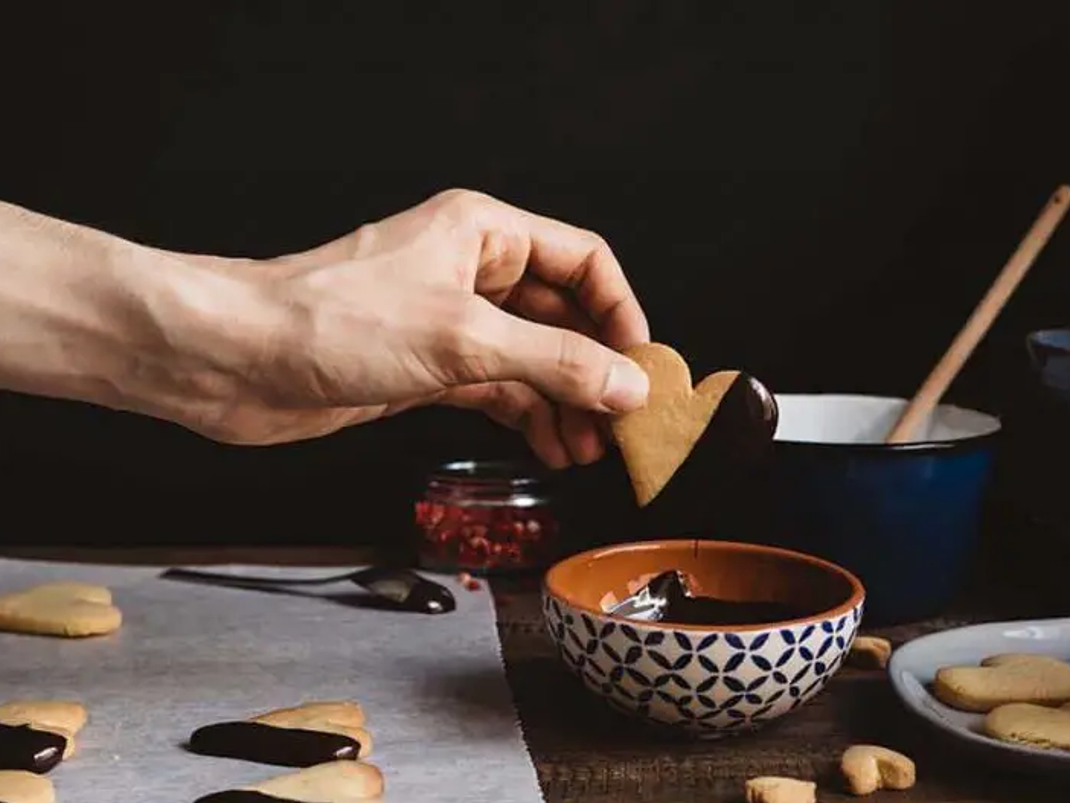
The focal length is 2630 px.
### What's the camera depth reading for the spot at column 54, row 751, in feet?
3.3 ft

### the patterned ceramic bowl seen at column 701, row 654 vs the wooden spoon seen at column 983, row 319, which is further away
the wooden spoon

### At what distance from the camera does the spot at column 520, row 499 appear, in feet?
4.1 ft

### 10 ft — is the spot at column 726, row 35 closer than that to the camera? Return a boolean.
true

